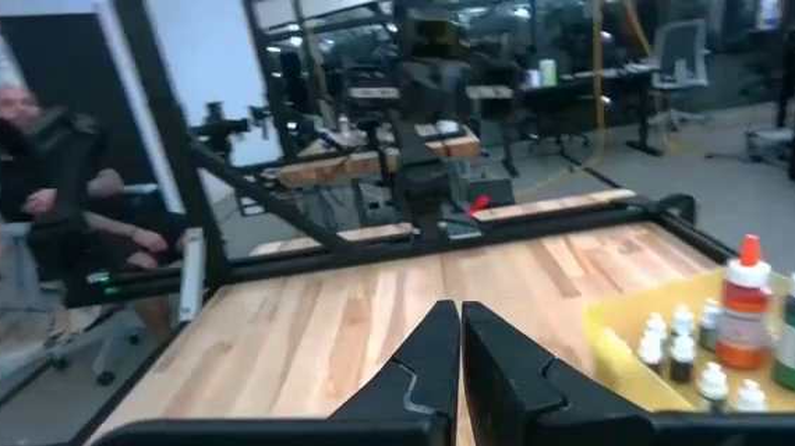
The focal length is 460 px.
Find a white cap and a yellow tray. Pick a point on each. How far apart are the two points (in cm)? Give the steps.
White cap: pixel (712, 383), depth ≈ 33.9 cm
Yellow tray: pixel (618, 314), depth ≈ 41.7 cm
Offset across the image ≈ 5.5 cm
Depth offset = 41.7 − 33.9 = 7.8 cm
Distance = √(offset across the image² + depth offset²) = √(5.5² + 7.8²) = 9.5 cm
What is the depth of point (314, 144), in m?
2.02
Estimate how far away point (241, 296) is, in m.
0.72
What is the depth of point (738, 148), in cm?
402.9
